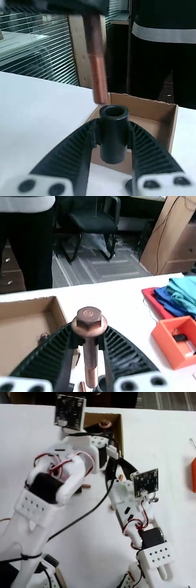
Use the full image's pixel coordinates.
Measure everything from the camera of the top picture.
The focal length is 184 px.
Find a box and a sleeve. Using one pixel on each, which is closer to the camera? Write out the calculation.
Box: at (167, 118), depth ≈ 40.2 cm
Sleeve: at (113, 122), depth ≈ 12.4 cm
Depths: 12.4 < 40.2
Closer: sleeve
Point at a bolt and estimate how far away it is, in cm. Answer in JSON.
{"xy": [97, 69], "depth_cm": 11.6}
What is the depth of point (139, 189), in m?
0.07
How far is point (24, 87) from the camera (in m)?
0.56
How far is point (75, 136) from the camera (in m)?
0.11
